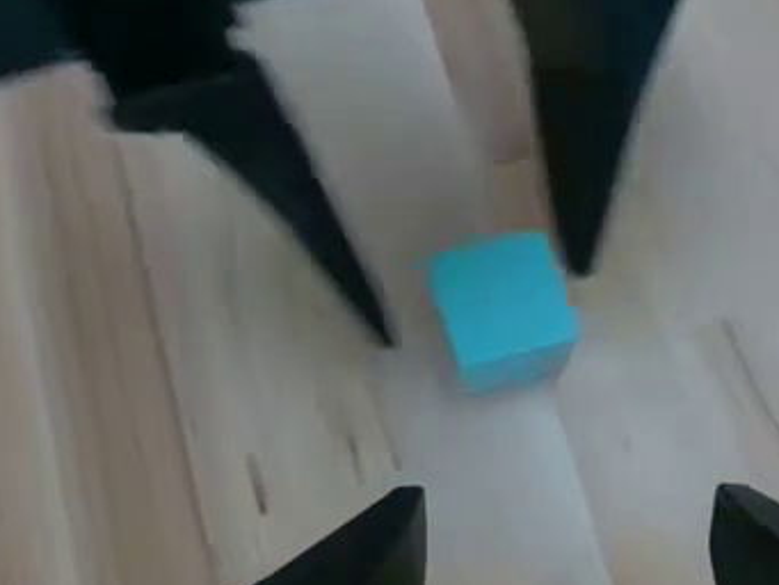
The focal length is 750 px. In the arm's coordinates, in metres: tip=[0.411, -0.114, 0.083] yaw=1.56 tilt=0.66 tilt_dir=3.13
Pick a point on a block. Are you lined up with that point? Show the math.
Block: at (501, 309)
Where the gripper would land if it went straight down: (541, 565)
Gap right in the image ≈ -0.011 m
Gap up in the image ≈ 0.056 m
Image right, in the arm's axes = (cos(yaw), sin(yaw)) = (cos(1.56), sin(1.56)) = (0.011, 1.000)
Image up, in the arm's axes = (-sin(yaw), cos(yaw)) = (-1.000, 0.011)
Move = gap right × image right + gap up × image up = -0.011 × (0.011, 1.000) + 0.056 × (-1.000, 0.011) = (-0.056, -0.010) m
Goal = tip + move = (0.411, -0.114) + (-0.056, -0.010) = (0.355, -0.124) m
Length of the move = √((-0.056)² + (-0.010)²) = 0.057 m
Lined up (within 0.02 m)? 0.057 ≥ 0.02, so no
